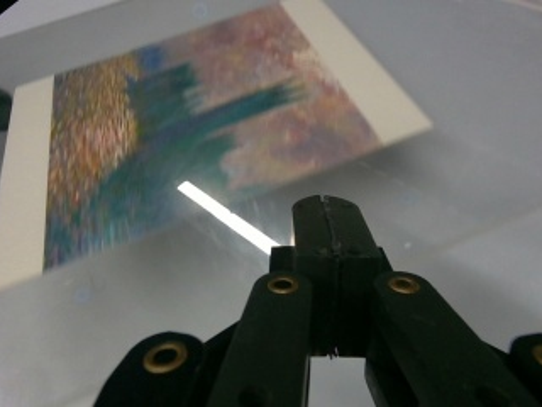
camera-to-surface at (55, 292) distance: 20.5 cm
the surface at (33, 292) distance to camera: 21.3 cm
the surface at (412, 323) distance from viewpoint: 6.0 cm
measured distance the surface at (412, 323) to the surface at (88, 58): 37.9 cm
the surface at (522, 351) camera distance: 5.4 cm
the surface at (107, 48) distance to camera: 35.0 cm
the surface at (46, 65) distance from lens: 36.4 cm
